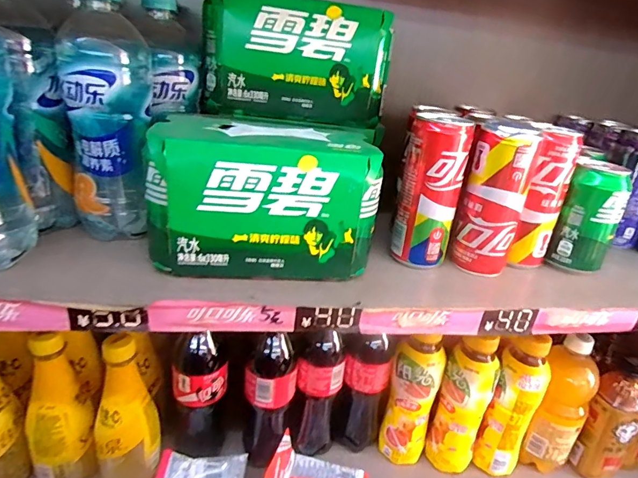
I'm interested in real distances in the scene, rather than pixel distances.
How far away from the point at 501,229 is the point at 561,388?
0.933 ft

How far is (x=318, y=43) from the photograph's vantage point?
404 mm

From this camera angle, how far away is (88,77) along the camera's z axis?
1.099 ft

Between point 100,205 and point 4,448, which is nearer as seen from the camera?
point 100,205

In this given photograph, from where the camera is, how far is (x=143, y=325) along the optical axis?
1.081 ft

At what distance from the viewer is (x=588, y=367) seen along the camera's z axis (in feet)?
1.73

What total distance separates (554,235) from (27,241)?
49.9 centimetres

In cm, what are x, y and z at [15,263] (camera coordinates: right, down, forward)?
(-24.6, 1.9, 35.4)

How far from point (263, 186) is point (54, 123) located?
8.29 inches

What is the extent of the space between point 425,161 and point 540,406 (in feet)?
1.27

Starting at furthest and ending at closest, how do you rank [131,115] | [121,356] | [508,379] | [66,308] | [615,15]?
[615,15]
[508,379]
[121,356]
[131,115]
[66,308]

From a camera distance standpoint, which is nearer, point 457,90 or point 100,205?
point 100,205

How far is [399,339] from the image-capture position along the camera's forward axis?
0.53m

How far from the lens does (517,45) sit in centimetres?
61.1

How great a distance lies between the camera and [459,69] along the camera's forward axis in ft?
2.03

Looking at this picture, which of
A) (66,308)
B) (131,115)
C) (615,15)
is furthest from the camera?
(615,15)

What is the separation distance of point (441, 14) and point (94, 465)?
2.469 ft

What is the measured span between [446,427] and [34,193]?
534 mm

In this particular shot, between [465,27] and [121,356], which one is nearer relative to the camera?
[121,356]

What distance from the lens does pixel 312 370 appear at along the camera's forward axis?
507 millimetres

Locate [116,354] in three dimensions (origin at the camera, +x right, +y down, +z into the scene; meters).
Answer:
(-0.205, 0.117, 0.437)

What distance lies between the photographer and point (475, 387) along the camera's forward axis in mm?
500

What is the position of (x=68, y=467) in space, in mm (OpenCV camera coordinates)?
(-277, 254, 484)
